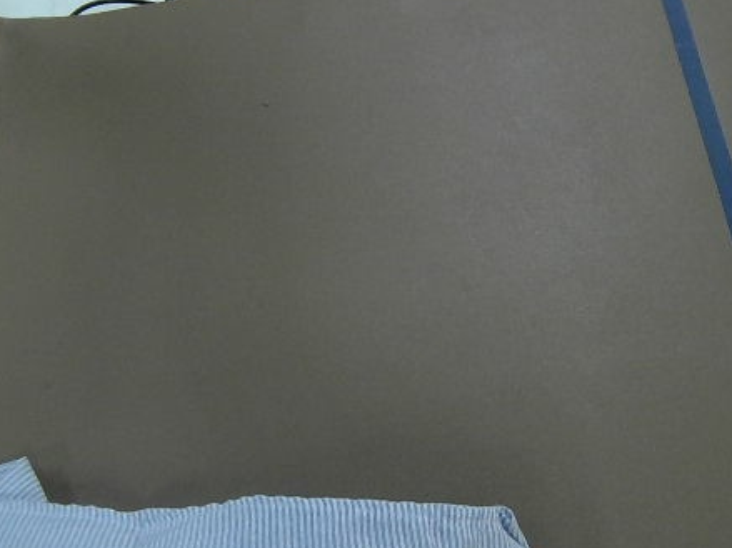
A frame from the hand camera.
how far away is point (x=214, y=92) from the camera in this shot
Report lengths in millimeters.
410 millimeters
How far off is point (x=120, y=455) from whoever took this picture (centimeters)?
34.0 centimeters
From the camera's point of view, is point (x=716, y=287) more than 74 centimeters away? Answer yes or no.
No
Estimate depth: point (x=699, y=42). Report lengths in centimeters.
38.6 centimeters
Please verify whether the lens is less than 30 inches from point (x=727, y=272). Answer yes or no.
Yes
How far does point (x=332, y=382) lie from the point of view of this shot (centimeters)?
34.1 centimeters
